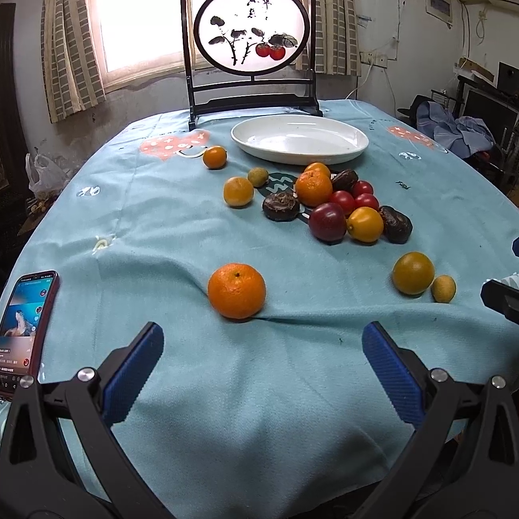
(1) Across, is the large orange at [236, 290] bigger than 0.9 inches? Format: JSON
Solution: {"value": true}
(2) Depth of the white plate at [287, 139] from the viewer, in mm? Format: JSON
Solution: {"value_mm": 446}
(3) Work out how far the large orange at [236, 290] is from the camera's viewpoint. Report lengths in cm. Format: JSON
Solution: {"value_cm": 17.2}
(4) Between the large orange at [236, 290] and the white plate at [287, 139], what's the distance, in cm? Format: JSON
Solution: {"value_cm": 37.8}
